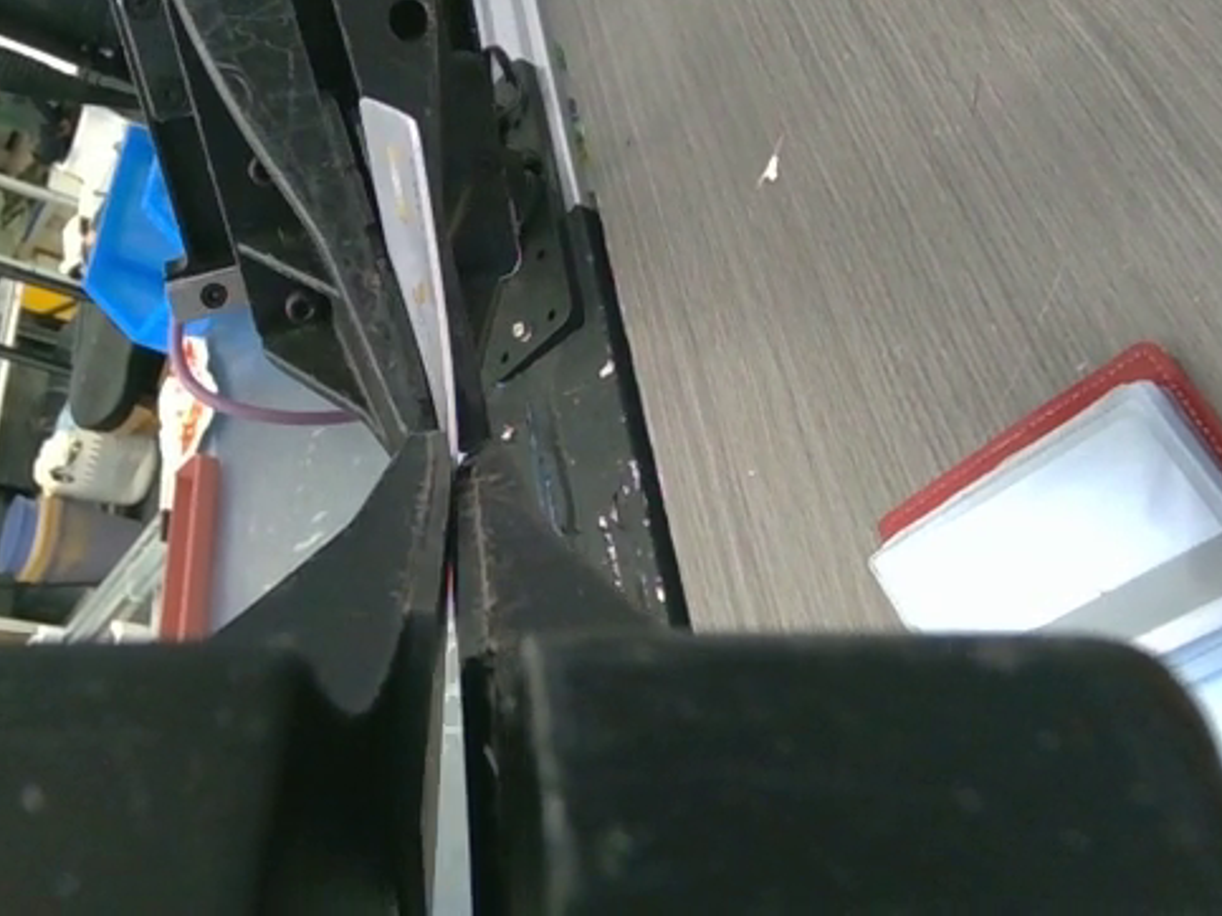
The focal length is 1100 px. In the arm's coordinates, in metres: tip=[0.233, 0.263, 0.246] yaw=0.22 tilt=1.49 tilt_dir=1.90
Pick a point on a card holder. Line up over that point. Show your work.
Card holder: pixel (1106, 530)
Going straight down, the gripper lands at: (1213, 695)
Offset right in the picture: about -0.005 m
Offset up in the picture: about 0.041 m
Picture right, in the arm's axes = (cos(yaw), sin(yaw)) = (cos(0.22), sin(0.22)) = (0.976, 0.218)
Picture up, in the arm's axes = (-sin(yaw), cos(yaw)) = (-0.218, 0.976)
Move = offset right * picture right + offset up * picture up = -0.005 * (0.976, 0.218) + 0.041 * (-0.218, 0.976) = (-0.014, 0.039) m
Target = tip + move = (0.233, 0.263) + (-0.014, 0.039) = (0.219, 0.302) m
Distance to move = sqrt((-0.014)^2 + 0.039^2) = 0.041 m
Lined up to begin with (within 0.02 m)? 0.041 >= 0.02, so no
